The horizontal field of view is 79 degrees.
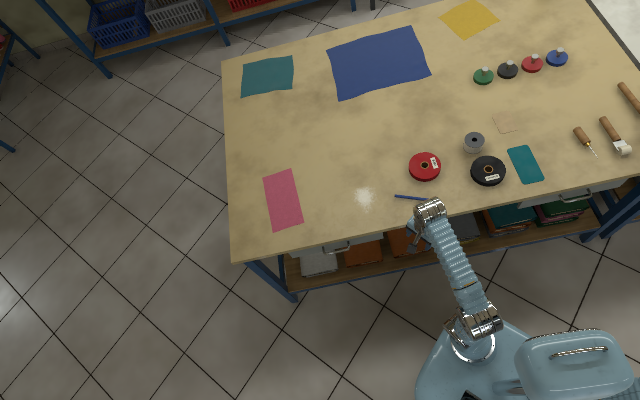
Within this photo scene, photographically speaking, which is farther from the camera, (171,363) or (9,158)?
(9,158)

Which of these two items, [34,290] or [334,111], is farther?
[34,290]

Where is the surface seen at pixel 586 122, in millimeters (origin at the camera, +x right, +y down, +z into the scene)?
(1000, -291, 1448)

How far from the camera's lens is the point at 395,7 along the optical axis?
3.16 metres

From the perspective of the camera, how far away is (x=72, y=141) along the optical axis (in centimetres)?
317.5

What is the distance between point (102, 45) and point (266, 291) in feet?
8.40

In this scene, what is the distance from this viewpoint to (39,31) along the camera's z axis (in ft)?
11.87

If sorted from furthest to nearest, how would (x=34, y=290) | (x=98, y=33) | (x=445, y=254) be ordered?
(x=98, y=33), (x=34, y=290), (x=445, y=254)

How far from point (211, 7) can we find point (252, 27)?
0.46 metres

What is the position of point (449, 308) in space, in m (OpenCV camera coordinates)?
(0.690, 0.578, 2.057)

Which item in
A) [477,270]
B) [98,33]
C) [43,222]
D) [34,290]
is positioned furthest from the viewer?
[98,33]

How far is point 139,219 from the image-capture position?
2702mm

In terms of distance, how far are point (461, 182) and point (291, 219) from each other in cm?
65.6

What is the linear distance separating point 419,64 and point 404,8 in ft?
5.63

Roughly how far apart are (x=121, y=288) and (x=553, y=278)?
8.365 ft

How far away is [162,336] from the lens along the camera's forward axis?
2.29 metres

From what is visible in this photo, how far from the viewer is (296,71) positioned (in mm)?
1850

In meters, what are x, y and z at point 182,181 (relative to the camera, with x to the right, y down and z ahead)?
(-0.989, -0.133, 2.775)

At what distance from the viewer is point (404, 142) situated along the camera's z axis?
1.56 meters

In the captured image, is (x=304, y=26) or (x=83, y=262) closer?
(x=83, y=262)

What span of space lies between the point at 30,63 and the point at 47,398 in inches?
125.03

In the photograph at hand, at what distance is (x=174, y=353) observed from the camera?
2230 millimetres

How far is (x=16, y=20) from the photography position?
349.5 centimetres
